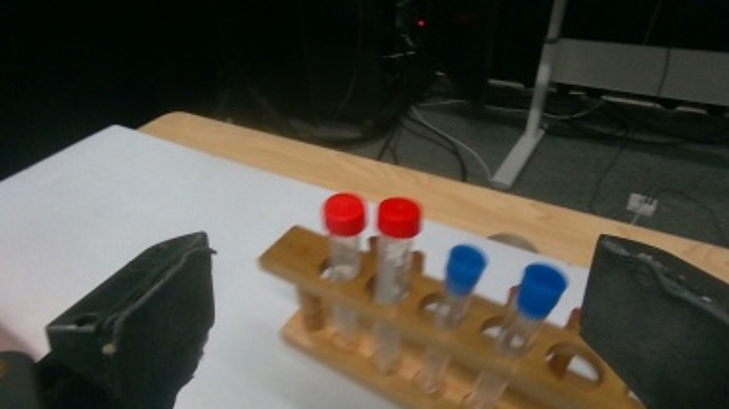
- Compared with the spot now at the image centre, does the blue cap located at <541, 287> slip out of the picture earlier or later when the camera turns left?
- Earlier
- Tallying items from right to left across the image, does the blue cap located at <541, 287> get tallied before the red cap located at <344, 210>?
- Yes
